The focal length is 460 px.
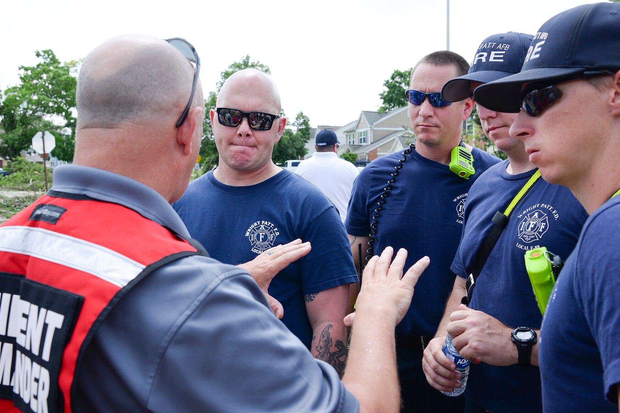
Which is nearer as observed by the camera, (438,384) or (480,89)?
(480,89)

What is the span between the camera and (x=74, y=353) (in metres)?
1.12

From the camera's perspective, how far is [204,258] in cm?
132

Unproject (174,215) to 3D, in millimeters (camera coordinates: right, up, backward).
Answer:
(-438, -29, -1497)

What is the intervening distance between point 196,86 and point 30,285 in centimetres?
83

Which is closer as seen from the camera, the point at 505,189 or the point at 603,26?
the point at 603,26

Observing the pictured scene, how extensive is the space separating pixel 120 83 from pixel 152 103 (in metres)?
0.11

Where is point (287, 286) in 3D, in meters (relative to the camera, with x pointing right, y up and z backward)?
(-0.14, -0.50, -2.88)

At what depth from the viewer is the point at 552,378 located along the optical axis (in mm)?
1323

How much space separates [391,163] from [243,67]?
1360 inches

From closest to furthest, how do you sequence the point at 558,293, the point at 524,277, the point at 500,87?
the point at 558,293 < the point at 500,87 < the point at 524,277

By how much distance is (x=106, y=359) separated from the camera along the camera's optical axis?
116cm

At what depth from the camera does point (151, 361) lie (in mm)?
1139

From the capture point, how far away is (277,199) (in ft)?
9.82

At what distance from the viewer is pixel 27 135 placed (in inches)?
1981

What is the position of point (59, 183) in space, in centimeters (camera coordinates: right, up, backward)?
(-78, 7, -145)

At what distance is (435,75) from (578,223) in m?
1.64

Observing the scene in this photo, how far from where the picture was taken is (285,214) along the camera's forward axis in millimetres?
2925

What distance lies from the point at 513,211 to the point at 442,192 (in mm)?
881

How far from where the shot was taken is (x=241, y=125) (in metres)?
3.15

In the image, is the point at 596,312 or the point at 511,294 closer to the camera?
the point at 596,312

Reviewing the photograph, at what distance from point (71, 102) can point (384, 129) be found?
3688cm

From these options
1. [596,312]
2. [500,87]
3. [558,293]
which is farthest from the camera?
[500,87]
